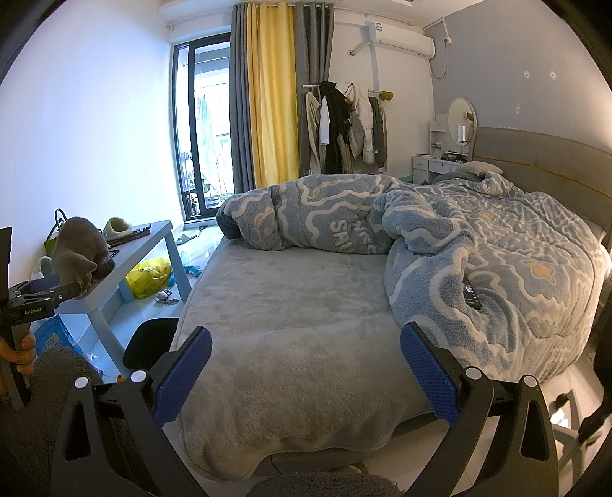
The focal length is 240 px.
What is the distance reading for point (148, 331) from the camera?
0.594 meters

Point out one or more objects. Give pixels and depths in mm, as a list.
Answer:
- bin (151, 344): 562 mm

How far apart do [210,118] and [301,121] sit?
1.126 m

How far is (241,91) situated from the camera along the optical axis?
5.729ft

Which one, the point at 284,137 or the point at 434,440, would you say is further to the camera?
the point at 284,137

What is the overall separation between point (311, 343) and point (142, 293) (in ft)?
4.471

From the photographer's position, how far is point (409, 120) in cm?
216.3

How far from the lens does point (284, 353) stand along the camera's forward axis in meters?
0.312

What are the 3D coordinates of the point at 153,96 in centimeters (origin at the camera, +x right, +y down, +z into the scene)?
(-144.0, -154.5, 148.6)

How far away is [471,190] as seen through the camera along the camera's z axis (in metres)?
1.235

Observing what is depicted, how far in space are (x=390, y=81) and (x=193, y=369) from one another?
294.4cm

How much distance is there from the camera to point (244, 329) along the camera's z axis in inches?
14.06

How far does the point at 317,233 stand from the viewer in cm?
63.2

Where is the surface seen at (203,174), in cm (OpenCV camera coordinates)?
(-116.9, -96.0, 241.6)

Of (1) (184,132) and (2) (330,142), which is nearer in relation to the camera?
(2) (330,142)

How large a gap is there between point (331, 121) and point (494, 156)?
57.46 inches

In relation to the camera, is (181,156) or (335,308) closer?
(335,308)

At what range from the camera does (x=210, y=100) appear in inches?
80.71
